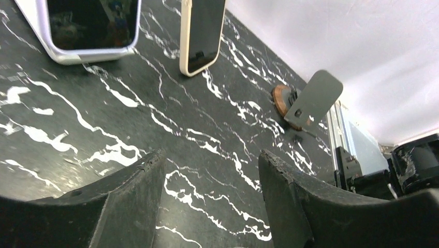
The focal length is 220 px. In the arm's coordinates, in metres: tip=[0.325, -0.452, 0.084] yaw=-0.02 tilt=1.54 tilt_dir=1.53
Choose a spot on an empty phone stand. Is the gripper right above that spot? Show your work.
Empty phone stand: at (313, 98)
Spot straight below the gripper: (165, 185)
Offset right in the image ≈ 0.209 m
Offset up in the image ≈ 0.181 m
Image right, in the arm's axes = (cos(yaw), sin(yaw)) = (cos(-0.02), sin(-0.02)) = (1.000, -0.020)
Image up, in the arm's axes = (-sin(yaw), cos(yaw)) = (0.020, 1.000)
Move = offset right * image right + offset up * image up = 0.209 * (1.000, -0.020) + 0.181 * (0.020, 1.000) = (0.213, 0.177) m
New position = tip + move = (0.325, -0.452) + (0.213, 0.177) = (0.538, -0.275) m
Length of the move = sqrt(0.213^2 + 0.177^2) = 0.277 m
Lined up (within 0.02 m)? 0.277 >= 0.02, so no
